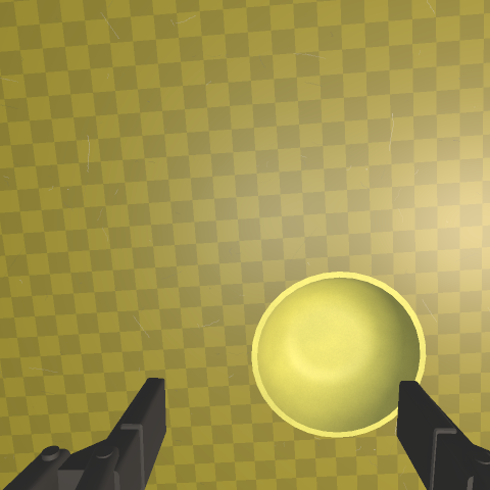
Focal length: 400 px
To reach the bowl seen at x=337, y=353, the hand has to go right.
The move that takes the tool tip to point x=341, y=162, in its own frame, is 3.7 cm to the right, 10.0 cm up and 8.1 cm forward.
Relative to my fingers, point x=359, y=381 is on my right.
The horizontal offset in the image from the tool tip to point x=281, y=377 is 0.4 cm to the right.
